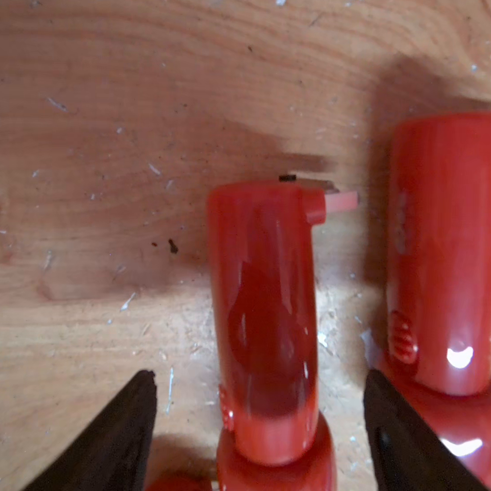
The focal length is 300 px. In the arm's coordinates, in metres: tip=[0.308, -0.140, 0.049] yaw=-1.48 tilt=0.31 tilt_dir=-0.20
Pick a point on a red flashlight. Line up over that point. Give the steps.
Red flashlight: at (259, 280)
Going straight down, the gripper lands at: (257, 384)
Gap right in the picture ≈ 0.001 m
Gap up in the picture ≈ 0.033 m
Picture right, in the arm's axes = (cos(yaw), sin(yaw)) = (cos(-1.48), sin(-1.48)) = (0.091, -0.996)
Picture up, in the arm's axes = (-sin(yaw), cos(yaw)) = (0.996, 0.091)
Move = gap right × picture right + gap up × picture up = 0.001 × (0.091, -0.996) + 0.033 × (0.996, 0.091) = (0.033, 0.002) m
Target = tip + move = (0.308, -0.140) + (0.033, 0.002) = (0.341, -0.138) m
Distance to move = √(0.033² + 0.002²) = 0.033 m
Lined up to begin with (within 0.02 m)? 0.033 ≥ 0.02, so no
